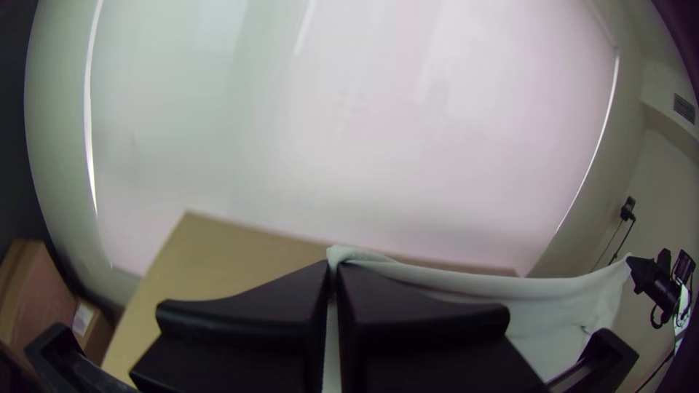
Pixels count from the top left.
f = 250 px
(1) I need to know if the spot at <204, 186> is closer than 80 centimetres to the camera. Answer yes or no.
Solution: Yes
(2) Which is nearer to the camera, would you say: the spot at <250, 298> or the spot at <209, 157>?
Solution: The spot at <250, 298>
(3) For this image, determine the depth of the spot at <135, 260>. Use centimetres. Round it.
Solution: Around 71 centimetres
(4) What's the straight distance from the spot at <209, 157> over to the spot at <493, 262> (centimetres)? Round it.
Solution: Around 103 centimetres
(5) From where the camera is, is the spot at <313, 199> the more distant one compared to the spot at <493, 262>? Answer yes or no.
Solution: No
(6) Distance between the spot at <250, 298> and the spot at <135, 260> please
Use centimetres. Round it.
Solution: Around 100 centimetres
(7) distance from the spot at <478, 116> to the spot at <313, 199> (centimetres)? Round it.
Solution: Around 50 centimetres
